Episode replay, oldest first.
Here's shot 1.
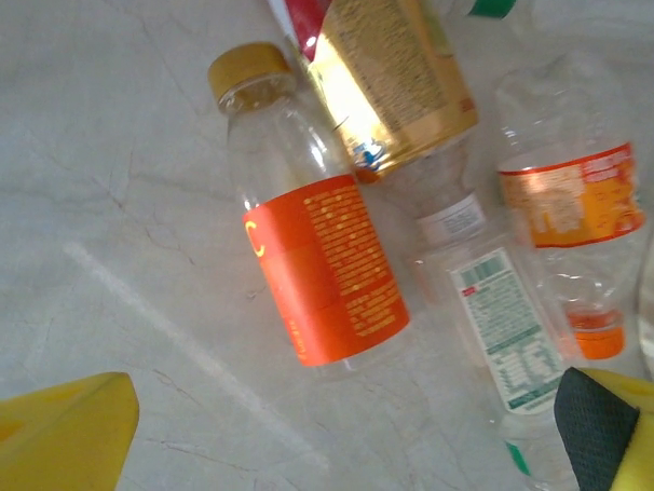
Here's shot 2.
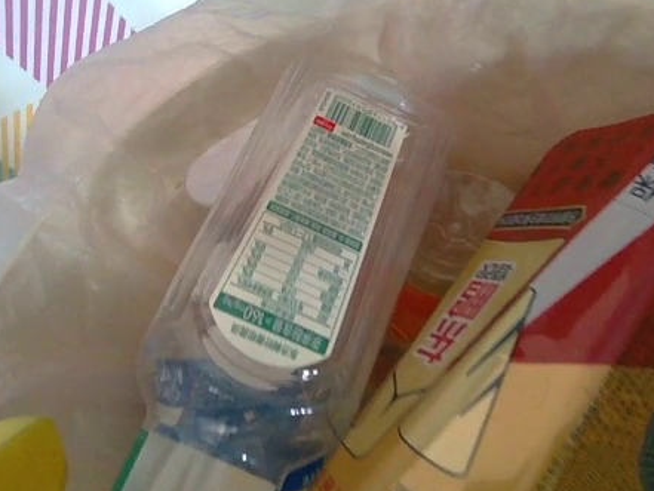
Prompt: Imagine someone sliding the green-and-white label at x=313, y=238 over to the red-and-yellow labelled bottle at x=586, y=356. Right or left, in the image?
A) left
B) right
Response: B)

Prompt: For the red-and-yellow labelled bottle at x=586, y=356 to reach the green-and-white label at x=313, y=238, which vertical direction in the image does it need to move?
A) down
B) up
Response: B)

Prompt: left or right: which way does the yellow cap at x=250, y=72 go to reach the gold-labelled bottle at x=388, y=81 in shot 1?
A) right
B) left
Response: A)

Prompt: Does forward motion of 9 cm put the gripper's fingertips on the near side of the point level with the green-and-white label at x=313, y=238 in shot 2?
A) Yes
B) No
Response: B)

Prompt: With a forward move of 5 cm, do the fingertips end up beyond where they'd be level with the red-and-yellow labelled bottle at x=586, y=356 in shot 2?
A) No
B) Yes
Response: B)

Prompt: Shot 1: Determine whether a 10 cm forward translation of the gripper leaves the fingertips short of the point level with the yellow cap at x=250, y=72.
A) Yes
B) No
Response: A)

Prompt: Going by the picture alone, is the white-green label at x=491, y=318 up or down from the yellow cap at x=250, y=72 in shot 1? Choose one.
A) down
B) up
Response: A)

